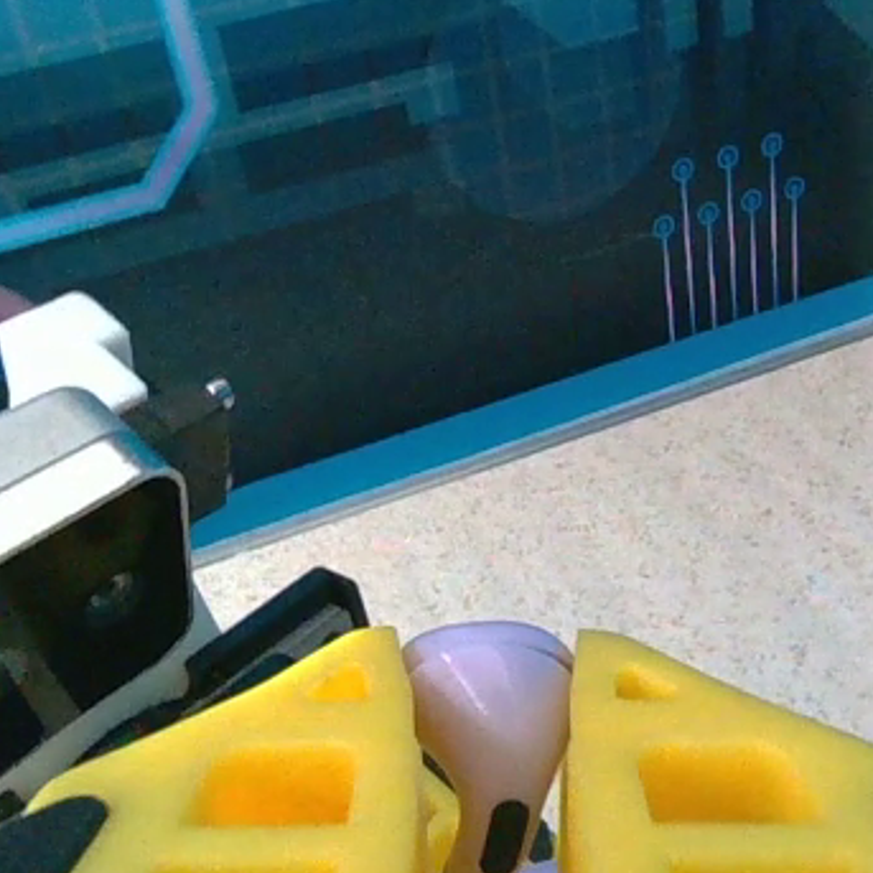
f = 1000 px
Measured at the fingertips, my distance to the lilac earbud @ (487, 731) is 1.3 cm.
